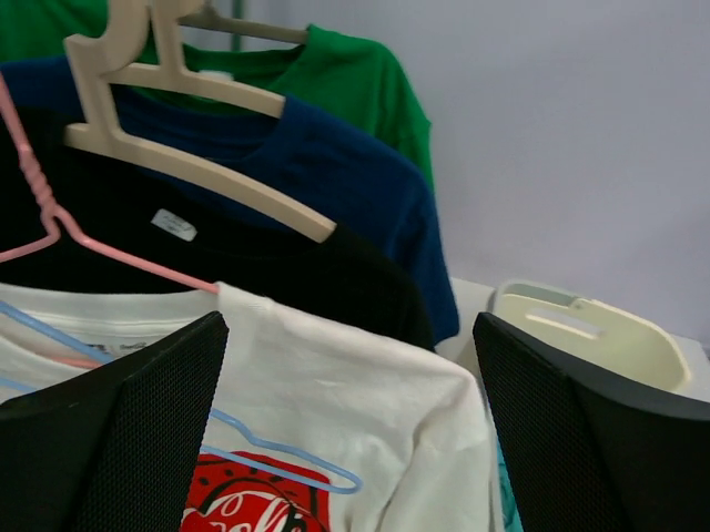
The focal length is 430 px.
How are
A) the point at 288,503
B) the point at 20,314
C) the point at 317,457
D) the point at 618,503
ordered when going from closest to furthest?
the point at 618,503
the point at 20,314
the point at 317,457
the point at 288,503

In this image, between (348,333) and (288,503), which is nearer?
(348,333)

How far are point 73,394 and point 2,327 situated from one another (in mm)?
224

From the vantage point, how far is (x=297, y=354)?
9.09 inches

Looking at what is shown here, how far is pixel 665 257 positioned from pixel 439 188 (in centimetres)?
41.5

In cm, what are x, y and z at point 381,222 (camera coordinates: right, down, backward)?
(2.1, -4.0, -36.7)

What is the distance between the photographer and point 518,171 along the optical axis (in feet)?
2.14

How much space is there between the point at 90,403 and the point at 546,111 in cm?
63.7

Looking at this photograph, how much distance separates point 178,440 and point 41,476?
0.05 meters

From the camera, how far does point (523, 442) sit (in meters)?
0.11

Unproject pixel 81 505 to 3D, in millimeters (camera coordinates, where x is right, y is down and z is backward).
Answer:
(-46, 39, -71)

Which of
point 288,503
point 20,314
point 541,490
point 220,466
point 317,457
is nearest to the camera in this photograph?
point 541,490

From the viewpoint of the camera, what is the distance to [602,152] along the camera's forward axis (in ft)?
2.01

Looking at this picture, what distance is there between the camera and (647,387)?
0.282 feet

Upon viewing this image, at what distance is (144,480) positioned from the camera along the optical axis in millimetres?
89

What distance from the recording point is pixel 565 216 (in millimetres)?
703

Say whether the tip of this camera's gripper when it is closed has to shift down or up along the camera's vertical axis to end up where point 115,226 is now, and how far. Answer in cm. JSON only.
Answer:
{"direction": "up", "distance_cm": 4.7}

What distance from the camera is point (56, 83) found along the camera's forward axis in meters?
0.31

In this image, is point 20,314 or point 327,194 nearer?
point 20,314

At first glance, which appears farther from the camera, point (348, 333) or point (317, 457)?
point (317, 457)

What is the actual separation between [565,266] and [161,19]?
732 millimetres

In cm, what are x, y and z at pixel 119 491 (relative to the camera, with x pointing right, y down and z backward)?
(-4.4, 4.1, -8.0)

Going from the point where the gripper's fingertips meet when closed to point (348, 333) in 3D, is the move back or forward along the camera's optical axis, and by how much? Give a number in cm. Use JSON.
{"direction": "forward", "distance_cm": 7.6}

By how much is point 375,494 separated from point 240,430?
119 mm

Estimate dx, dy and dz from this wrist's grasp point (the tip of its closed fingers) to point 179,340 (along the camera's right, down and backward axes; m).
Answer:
(-0.045, -0.001, 0.036)

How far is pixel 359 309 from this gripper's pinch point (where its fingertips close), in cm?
13.0

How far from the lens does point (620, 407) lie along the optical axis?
71 mm
